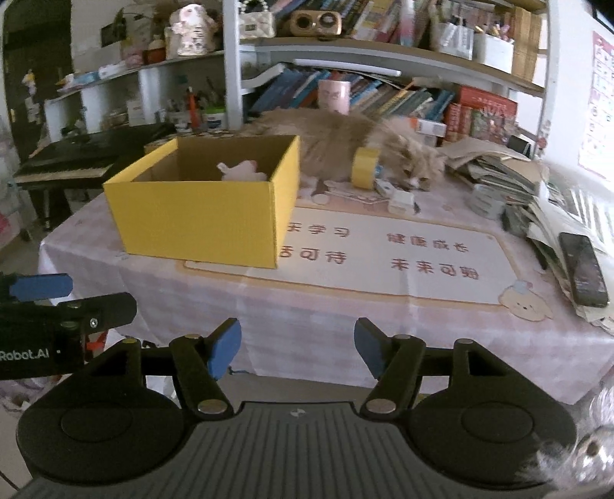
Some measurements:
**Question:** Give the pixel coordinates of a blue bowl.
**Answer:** Not found.

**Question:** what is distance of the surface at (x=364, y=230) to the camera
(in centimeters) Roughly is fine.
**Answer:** 44

